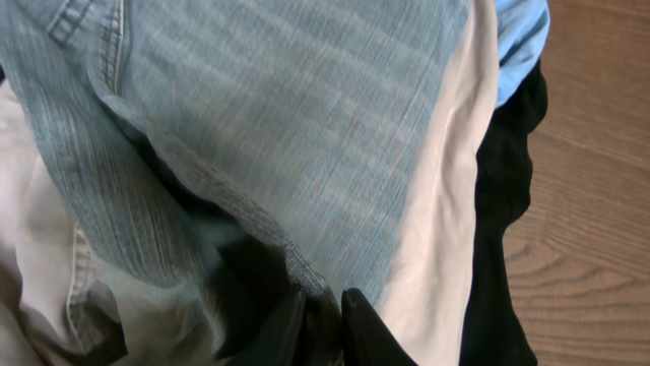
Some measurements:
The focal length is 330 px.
Could you tell me the side and height adjustment to line the gripper up with the black garment at 495,345? Answer in m.
right 0.119, then down 0.130
Looking at this photo, what's the depth of the black garment at 495,345? Answer in m. Leave out the unit.
0.229
Operator question: is the denim at 229,115 on the right of the gripper?
no
From the fingertips, how far forward (along the gripper axis) is the denim at 229,115? Answer in m. Leave out the unit.
0.102
Per the end effector's camera, does it need to go up or down to point at the denim at 229,115?
up
